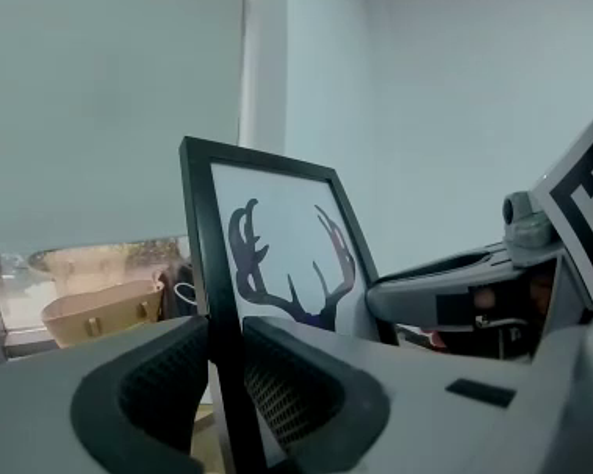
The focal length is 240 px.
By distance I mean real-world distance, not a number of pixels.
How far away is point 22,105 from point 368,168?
1.667 m

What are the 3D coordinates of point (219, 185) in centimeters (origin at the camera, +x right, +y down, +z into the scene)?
(-4.5, -3.1, 13.3)

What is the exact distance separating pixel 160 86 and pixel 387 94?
5.014 feet

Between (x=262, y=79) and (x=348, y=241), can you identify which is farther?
(x=262, y=79)

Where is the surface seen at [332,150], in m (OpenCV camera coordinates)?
(0.177, -0.389, 1.074)

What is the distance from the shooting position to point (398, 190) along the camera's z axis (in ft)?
5.208

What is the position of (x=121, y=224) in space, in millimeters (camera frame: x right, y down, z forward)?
(-478, -24, 534)

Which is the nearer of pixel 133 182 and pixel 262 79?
pixel 133 182

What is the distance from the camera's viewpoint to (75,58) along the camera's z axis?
31.4 centimetres

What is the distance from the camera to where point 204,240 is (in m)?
0.118

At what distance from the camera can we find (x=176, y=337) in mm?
84

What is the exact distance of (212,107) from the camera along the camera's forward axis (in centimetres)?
71.3

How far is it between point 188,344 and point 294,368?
45 mm

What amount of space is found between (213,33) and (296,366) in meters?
1.002

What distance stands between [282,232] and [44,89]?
0.662m

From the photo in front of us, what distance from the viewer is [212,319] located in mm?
111

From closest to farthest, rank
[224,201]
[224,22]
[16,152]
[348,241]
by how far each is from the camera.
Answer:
[224,201]
[348,241]
[16,152]
[224,22]

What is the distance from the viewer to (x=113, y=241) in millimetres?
524

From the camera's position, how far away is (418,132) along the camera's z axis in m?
1.479

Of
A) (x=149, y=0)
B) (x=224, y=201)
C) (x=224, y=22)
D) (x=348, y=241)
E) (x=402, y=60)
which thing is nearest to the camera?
(x=224, y=201)

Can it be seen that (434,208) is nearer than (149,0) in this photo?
No

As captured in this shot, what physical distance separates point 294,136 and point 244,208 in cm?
76.6

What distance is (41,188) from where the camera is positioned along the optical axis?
1.100ft
